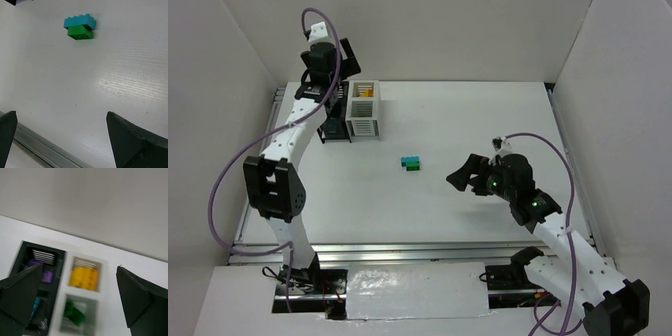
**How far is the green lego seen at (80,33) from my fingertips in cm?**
22.5 cm

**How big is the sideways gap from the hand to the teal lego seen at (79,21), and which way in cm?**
right 2.9 cm

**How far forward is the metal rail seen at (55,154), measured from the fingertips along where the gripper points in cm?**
5.4 cm

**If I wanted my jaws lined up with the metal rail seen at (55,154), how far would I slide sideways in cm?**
left 2.2 cm

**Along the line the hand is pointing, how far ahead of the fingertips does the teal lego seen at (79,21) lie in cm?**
24.0 cm

